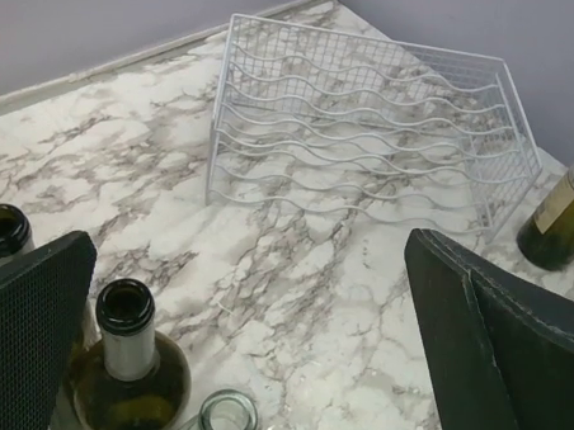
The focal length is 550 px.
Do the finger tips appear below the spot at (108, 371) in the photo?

no

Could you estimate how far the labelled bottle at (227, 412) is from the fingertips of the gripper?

0.174m

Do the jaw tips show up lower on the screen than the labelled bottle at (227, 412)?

no

